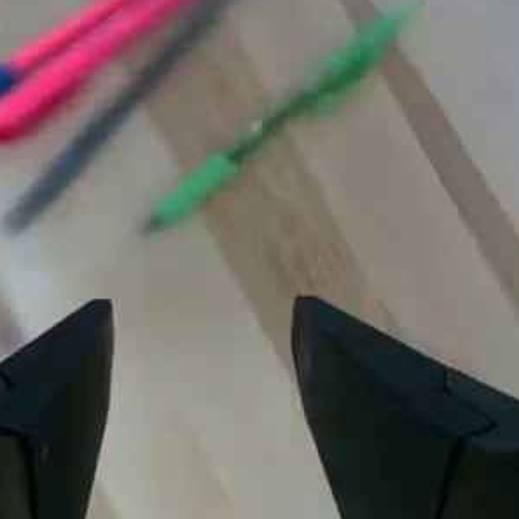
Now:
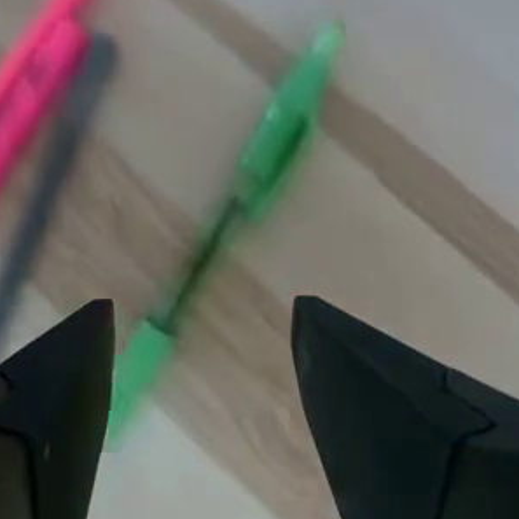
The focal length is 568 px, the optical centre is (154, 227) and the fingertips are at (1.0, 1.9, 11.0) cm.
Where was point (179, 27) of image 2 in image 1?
out of view
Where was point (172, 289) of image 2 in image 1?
[240, 141]
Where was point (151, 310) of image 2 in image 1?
[223, 146]
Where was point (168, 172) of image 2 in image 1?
[266, 61]
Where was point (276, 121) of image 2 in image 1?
[351, 51]
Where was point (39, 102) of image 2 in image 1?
out of view
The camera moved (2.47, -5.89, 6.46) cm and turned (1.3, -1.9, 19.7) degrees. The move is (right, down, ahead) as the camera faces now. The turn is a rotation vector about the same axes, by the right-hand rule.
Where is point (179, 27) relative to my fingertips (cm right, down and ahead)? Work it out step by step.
Match in image 1: out of view, so can't triangulate
Depth by eye ≈ 16.6 cm
Right of the camera = (x − centre x) × depth / focal length = (179 − 154) × 16.6 / 568 = 0.7 cm
Down from the camera = (y − centre y) × depth / focal length = (27 − 227) × 16.6 / 568 = -5.8 cm
From the fingertips = (right, down, depth) − fingertips = (0.7, -5.8, 16.6) − (1.0, 1.9, 11.0) = (-0.3, -7.7, 5.6) cm
If I closed now, would that point be between the fingertips? no
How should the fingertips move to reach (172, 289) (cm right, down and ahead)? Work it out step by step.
Match in image 1: (240, 141)
Lens distortion: small
Without the rotation = (240, 141) rotated by (-1.3, 1.9, -19.7) degrees = (227, 126)
Disparity in y = 126 − 289 = -163 px
Pixels from centre = 126 − 227 = -101 px
Depth = (focal length × move down − pixels from centre × move ahead) / disparity = (568 × (-5.89) − (-101) × 6.46) / (-163) = (-3345.52 − (-652.46)) / (-163) = -2693.06 / (-163) = 16.5 cm
Right of the camera = (x − centre x) × depth / focal length = (172 − 154) × 16.5 / 568 = 0.5 cm
Down from the camera = (y − centre y) × depth / focal length = (289 − 227) × 16.5 / 568 = 1.8 cm
From the fingertips = (right, down, depth) − fingertips = (0.5, 1.8, 16.5) − (1.0, 1.9, 11.0) = (-0.5, -0.1, 5.5) cm
If I closed now, would that point be between the fingertips? no
